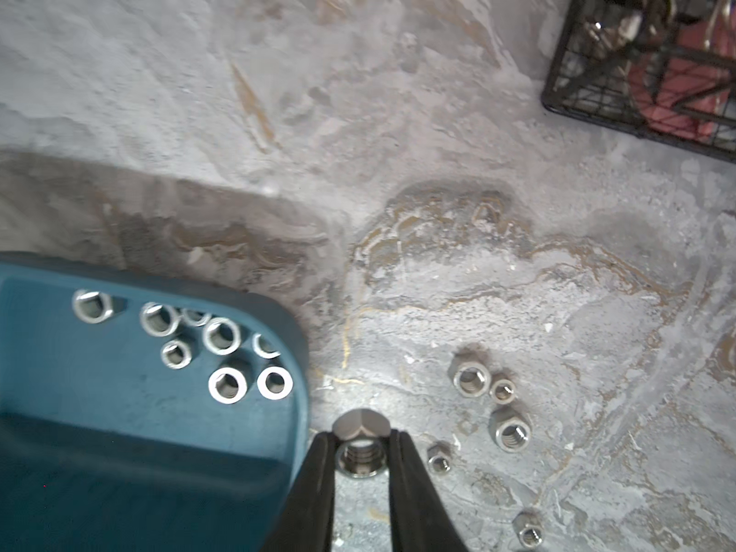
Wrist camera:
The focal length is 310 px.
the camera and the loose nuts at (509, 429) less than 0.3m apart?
yes
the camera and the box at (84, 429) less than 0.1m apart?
no
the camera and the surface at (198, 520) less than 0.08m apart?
no
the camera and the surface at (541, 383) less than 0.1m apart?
no
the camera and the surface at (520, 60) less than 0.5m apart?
yes
